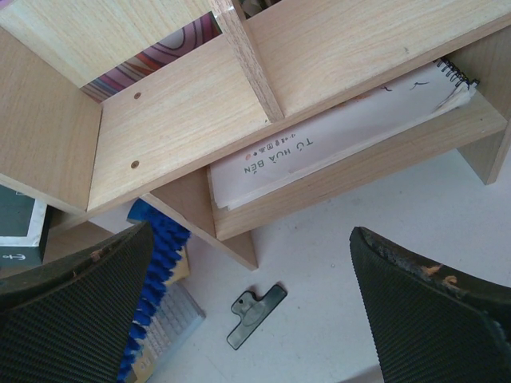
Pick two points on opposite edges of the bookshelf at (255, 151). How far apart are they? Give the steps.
Real size ≈ 31.3 cm
Edge pixels: (255, 16), (255, 266)
Apparent size = 266 - 16 = 250 px
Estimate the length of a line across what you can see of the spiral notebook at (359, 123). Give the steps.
Real size ≈ 28.7 cm
Edge pixels: (213, 190), (464, 75)
Apparent size = √((464 - 213)² + (190 - 75)²) = 276 px
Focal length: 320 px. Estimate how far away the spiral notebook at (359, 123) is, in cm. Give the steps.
Distance from the camera = focal length · real size / apparent size = 320 · 28.7 / 276 = 33.3 cm
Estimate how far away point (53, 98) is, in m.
0.287
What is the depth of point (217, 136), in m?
0.250
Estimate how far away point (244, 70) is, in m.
0.191
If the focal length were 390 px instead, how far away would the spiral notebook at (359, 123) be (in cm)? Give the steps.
Distance from the camera = focal length · real size / apparent size = 390 · 28.7 / 276 = 40.6 cm
